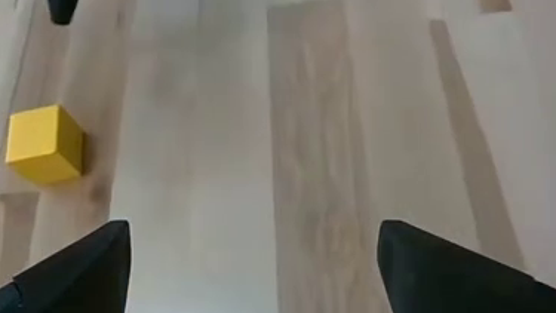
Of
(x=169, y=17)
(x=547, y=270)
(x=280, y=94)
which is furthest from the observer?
(x=169, y=17)

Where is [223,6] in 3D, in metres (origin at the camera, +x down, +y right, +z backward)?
(-0.095, -0.036, -0.304)

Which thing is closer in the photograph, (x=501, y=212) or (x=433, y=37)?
(x=501, y=212)

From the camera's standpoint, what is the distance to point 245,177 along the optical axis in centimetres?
24.9

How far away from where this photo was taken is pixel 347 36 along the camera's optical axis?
0.285 m

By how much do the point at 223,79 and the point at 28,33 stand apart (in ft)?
0.486

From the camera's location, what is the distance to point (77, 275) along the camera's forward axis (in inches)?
2.86

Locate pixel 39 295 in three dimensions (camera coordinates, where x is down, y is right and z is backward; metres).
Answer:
(0.020, -0.035, -0.065)

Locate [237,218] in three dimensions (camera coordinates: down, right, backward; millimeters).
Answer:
(31, -21, -239)

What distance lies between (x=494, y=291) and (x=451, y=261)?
0.012 metres

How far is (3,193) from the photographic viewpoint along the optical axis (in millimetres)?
255

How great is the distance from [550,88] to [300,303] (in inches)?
6.48

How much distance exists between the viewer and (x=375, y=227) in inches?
9.15

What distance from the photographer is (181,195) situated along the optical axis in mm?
247

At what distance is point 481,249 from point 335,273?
64 mm

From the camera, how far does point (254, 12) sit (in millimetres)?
300

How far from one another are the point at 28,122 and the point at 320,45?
16.8cm

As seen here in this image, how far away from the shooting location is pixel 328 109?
264 millimetres

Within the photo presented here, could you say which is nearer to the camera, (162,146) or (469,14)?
(162,146)

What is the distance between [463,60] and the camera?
10.68 inches

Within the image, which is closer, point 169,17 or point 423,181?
point 423,181

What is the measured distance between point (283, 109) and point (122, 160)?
0.094m

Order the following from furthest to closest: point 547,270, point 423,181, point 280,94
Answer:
1. point 280,94
2. point 423,181
3. point 547,270
